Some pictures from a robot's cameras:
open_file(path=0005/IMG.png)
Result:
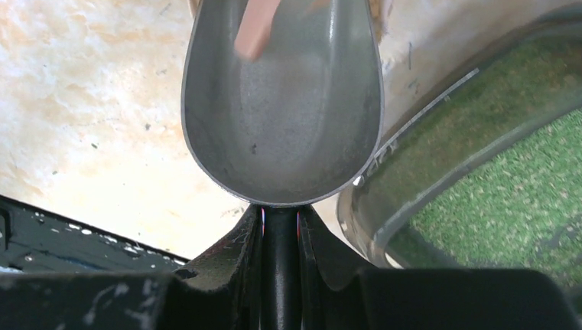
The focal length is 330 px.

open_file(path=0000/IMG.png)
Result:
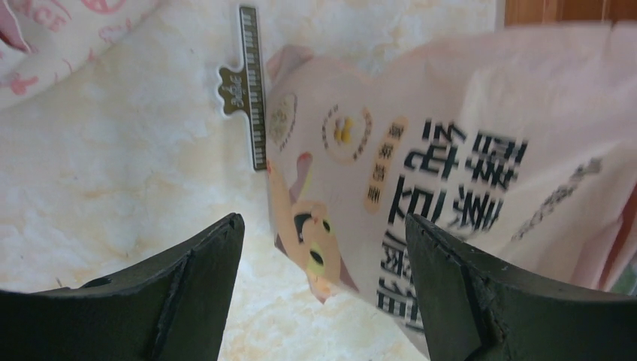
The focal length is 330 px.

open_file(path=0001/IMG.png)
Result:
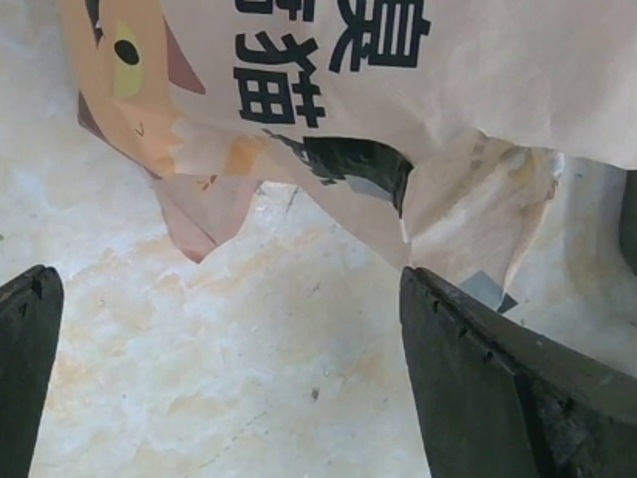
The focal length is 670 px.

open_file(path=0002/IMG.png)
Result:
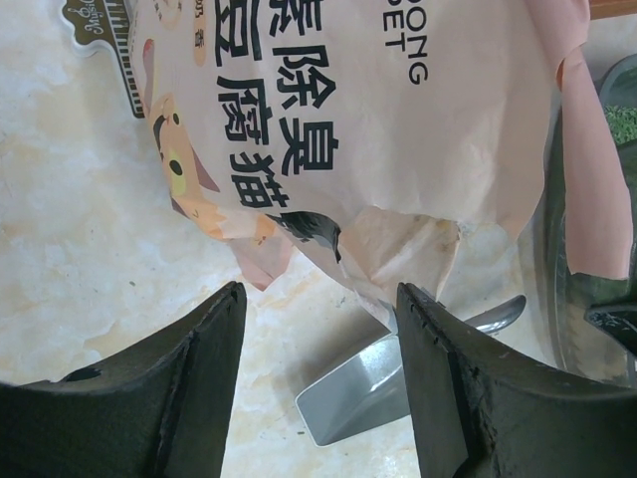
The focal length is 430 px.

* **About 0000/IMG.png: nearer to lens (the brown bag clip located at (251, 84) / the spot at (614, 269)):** The spot at (614, 269).
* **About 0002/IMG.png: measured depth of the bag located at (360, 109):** 15.7 cm.
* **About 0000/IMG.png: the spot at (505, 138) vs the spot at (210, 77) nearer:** The spot at (505, 138).
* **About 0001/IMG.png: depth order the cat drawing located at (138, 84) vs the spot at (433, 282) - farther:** The cat drawing located at (138, 84).
